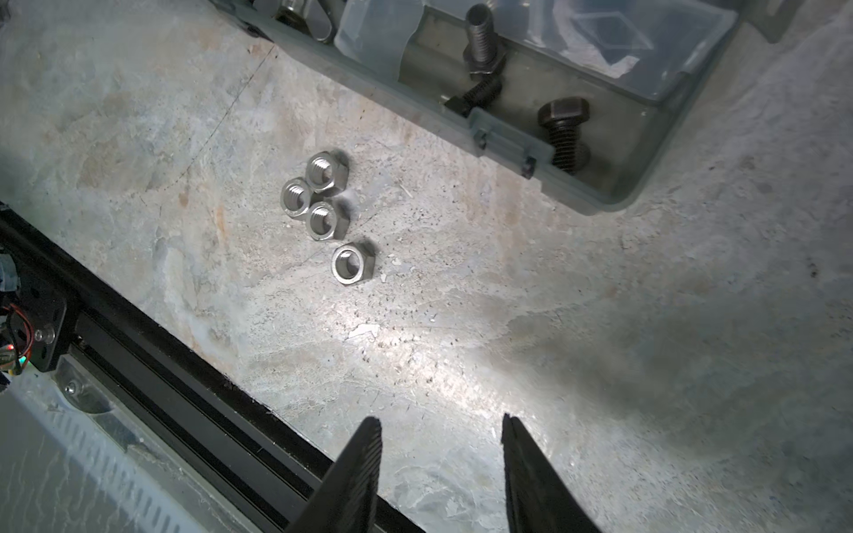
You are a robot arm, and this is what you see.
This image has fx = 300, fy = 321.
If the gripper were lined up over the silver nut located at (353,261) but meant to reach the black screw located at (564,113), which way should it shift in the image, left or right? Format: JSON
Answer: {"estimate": "right"}
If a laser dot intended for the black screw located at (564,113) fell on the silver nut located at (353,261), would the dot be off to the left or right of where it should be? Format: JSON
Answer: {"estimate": "left"}
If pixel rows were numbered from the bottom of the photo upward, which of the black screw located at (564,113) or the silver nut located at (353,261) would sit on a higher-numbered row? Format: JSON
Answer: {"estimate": "the black screw"}
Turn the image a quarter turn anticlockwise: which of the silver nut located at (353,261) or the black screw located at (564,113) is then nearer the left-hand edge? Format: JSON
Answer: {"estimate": "the black screw"}
